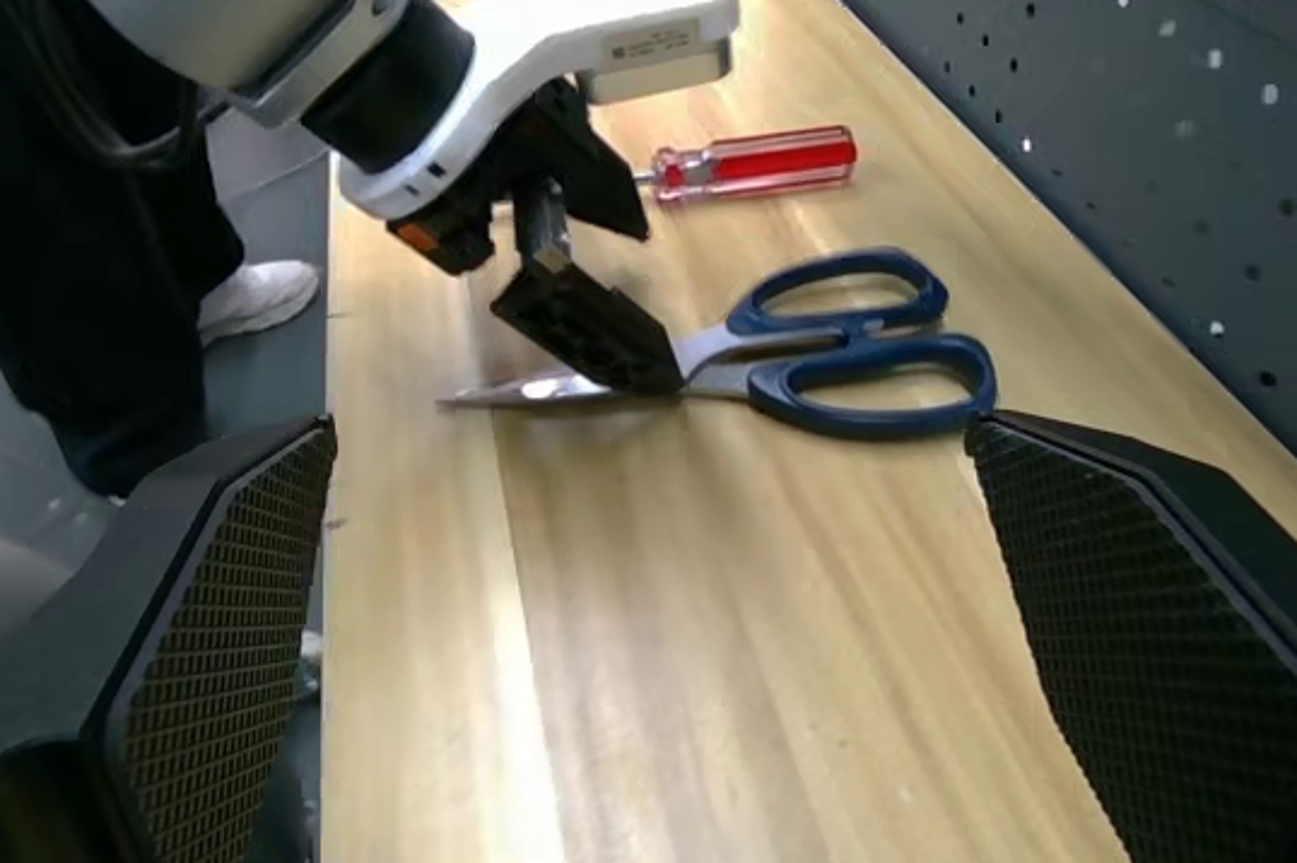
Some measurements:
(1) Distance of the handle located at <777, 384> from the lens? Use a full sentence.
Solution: The handle located at <777, 384> is at a depth of 311 mm.
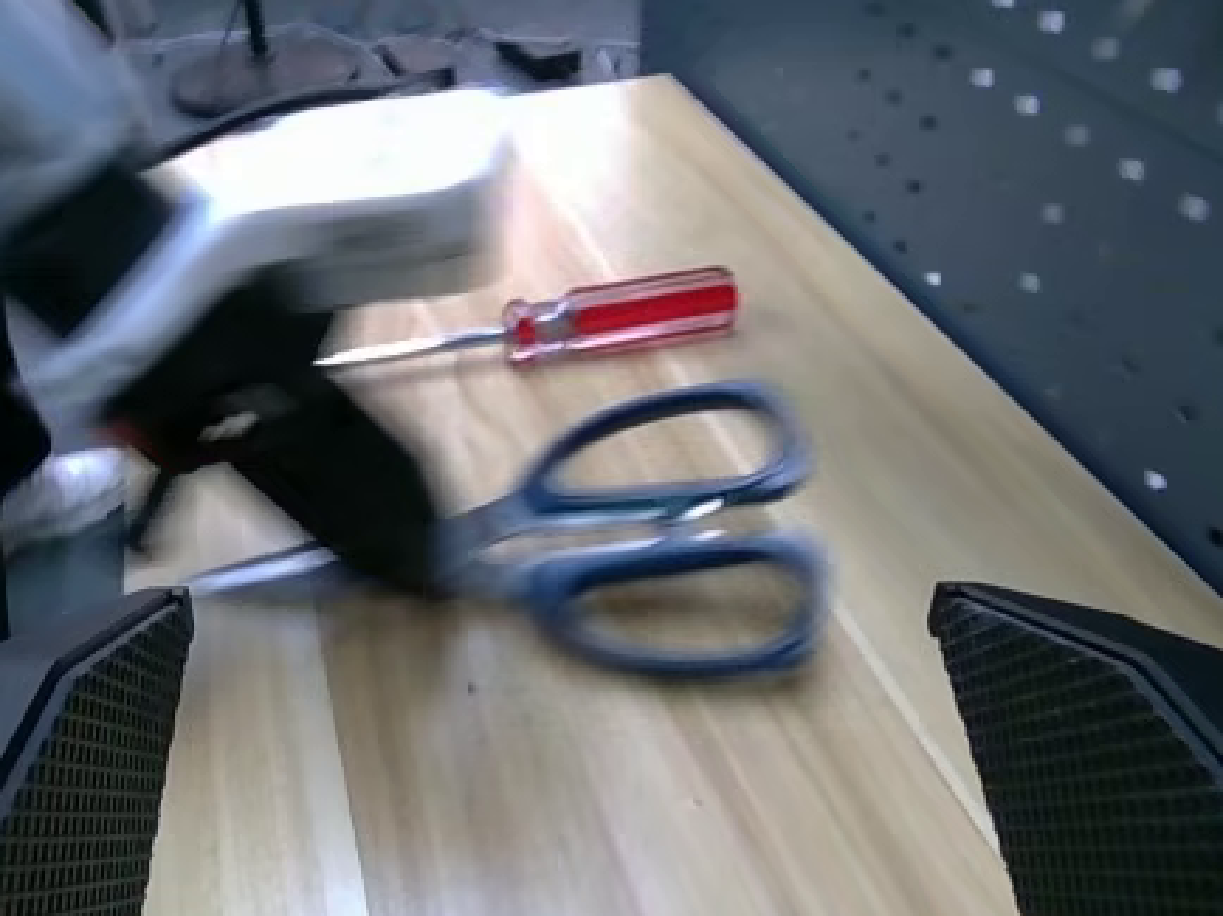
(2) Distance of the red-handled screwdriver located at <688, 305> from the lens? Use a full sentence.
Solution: The red-handled screwdriver located at <688, 305> is at a depth of 399 mm.
